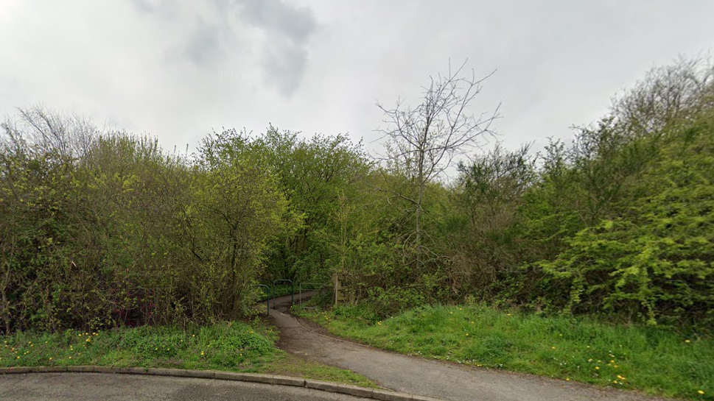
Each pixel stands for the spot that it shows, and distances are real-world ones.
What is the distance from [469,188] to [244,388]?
24.7 feet

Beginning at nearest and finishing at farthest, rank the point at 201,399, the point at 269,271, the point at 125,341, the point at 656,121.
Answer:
1. the point at 201,399
2. the point at 125,341
3. the point at 656,121
4. the point at 269,271

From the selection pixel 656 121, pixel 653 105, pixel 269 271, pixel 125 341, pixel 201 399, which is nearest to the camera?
pixel 201 399

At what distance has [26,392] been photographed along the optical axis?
4516mm

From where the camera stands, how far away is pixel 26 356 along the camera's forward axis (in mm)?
5539

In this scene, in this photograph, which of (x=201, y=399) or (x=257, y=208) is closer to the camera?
(x=201, y=399)

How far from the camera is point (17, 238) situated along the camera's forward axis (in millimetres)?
6621

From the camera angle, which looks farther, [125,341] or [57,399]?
[125,341]

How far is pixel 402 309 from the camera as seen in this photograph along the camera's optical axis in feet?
28.5

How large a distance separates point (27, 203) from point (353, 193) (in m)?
12.3

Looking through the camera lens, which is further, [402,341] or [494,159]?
[494,159]

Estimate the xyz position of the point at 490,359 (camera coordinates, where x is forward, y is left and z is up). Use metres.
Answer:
(5.24, -2.39, -2.85)

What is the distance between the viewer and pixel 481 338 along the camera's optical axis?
5914 mm

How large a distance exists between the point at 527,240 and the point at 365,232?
559 cm

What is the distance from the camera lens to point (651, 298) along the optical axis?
5.31m

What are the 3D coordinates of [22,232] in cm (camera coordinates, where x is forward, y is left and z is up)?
(667, 761, -74)

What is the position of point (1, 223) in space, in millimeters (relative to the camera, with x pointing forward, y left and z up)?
(6527, 7929, -509)

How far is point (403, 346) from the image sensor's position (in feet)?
20.5

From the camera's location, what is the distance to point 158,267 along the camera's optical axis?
6.69 m

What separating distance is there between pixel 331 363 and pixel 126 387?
3310mm

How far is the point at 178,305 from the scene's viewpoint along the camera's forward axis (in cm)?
654

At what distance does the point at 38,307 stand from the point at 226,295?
4.08 metres

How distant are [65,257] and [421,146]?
10.3 meters
